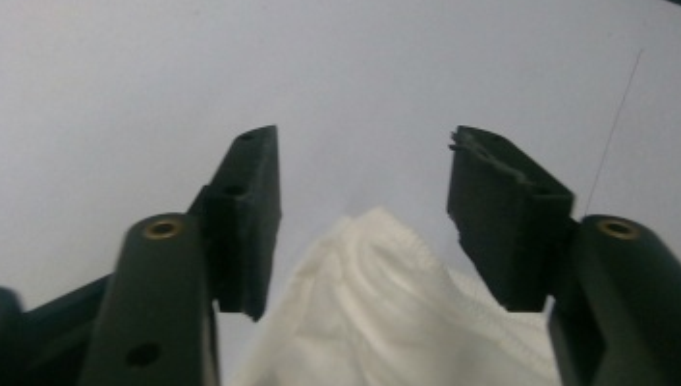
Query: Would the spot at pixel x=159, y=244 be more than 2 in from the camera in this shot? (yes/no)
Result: Yes
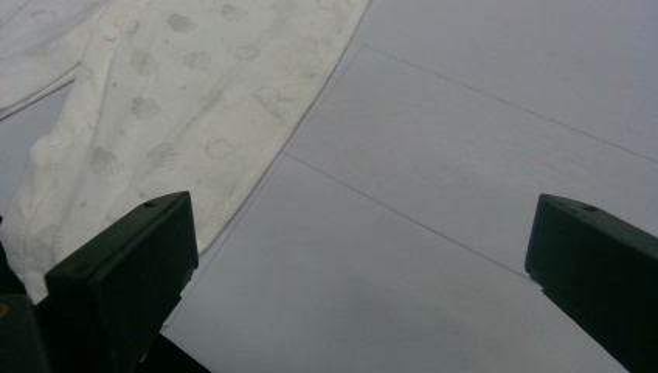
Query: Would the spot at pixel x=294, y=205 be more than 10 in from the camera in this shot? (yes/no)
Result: No
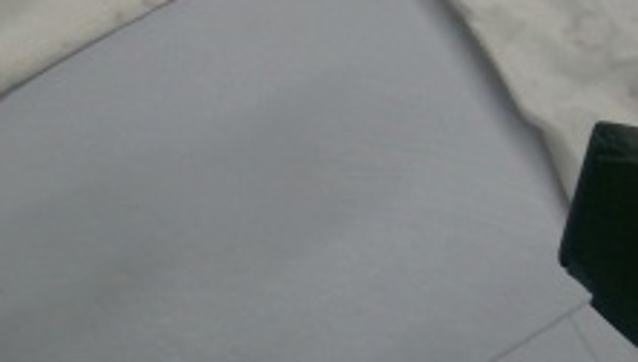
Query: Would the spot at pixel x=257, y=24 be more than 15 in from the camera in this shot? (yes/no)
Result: No
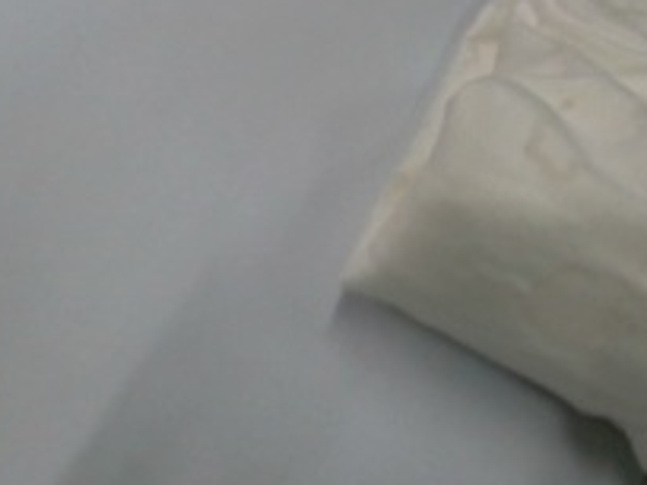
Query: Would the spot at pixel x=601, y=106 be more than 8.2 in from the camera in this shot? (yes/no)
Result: No
